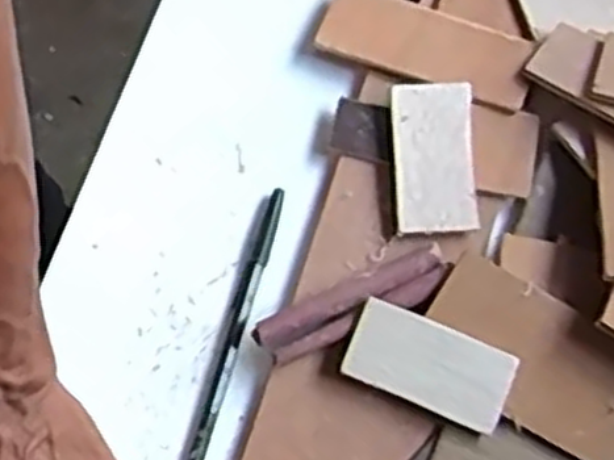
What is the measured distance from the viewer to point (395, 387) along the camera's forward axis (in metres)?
0.468

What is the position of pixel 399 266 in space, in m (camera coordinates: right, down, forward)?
(0.045, 0.018, 0.490)

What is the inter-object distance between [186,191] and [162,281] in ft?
0.163

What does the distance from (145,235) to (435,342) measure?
157 mm

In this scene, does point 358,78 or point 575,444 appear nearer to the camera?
point 575,444

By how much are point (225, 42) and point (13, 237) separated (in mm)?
209

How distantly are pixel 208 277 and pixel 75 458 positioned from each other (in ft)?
0.377

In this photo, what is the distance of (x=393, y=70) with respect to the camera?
1.693ft

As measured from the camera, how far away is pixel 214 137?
0.522m

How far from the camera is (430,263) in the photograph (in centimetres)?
48.9

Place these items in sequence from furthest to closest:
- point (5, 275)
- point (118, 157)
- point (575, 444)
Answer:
point (118, 157) > point (575, 444) > point (5, 275)

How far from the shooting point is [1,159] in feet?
1.099

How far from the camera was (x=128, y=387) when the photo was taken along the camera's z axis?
1.584 ft

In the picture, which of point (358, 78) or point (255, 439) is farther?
point (358, 78)

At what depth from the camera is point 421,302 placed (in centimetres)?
48.0

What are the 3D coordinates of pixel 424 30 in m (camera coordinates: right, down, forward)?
(0.061, -0.105, 0.526)

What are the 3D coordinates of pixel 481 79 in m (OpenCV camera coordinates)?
(0.090, -0.078, 0.516)

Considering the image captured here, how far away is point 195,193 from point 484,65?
0.538 ft

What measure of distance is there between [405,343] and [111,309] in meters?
0.148

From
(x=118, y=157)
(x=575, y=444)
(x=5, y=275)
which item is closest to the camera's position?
(x=5, y=275)

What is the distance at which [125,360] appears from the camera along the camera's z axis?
0.487 meters

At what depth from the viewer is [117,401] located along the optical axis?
479mm

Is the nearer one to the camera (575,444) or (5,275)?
(5,275)
